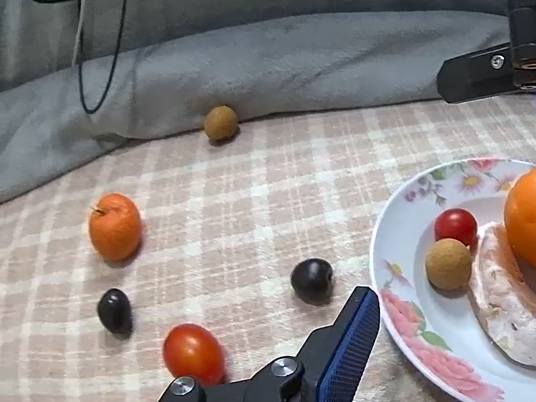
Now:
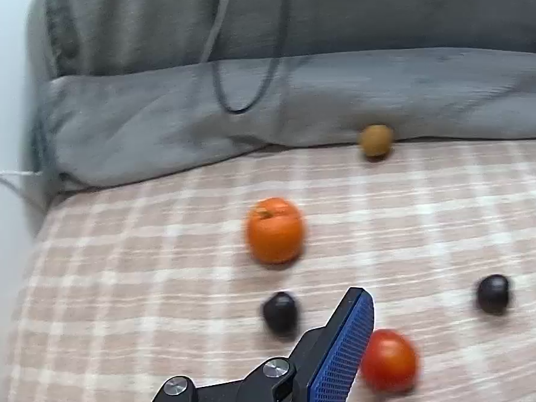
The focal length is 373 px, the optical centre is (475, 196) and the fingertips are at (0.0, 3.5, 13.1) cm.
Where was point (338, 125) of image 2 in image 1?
[186, 111]
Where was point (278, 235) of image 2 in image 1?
[112, 231]
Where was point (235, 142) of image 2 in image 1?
[99, 141]
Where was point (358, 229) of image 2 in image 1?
[191, 218]
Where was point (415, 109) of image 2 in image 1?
[257, 85]
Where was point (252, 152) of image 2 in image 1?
[115, 149]
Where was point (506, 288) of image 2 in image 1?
[324, 273]
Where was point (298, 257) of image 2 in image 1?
[137, 253]
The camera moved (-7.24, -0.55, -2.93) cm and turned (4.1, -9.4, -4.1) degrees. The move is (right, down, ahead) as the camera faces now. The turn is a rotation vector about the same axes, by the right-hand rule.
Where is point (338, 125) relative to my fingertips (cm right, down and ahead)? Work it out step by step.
In image 1: (186, 111)
Lens distortion: too large to triangulate
Estimated depth ≈ 29.6 cm
Right of the camera ≈ -11.6 cm
Down from the camera ≈ -6.0 cm
From the fingertips = (right, down, depth) − fingertips = (-11.6, -6.0, 29.6) − (0.0, 3.5, 13.1) = (-11.6, -9.5, 16.5) cm
Between the fingers? no
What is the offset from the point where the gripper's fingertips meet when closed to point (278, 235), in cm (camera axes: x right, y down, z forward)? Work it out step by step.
In image 1: (112, 231)
Lens distortion: too large to triangulate
Estimated depth ≈ 19.9 cm
Right of the camera ≈ -11.7 cm
Down from the camera ≈ 2.3 cm
From the fingertips = (right, down, depth) − fingertips = (-11.7, 2.3, 19.9) − (0.0, 3.5, 13.1) = (-11.7, -1.2, 6.8) cm
Between the fingers? no
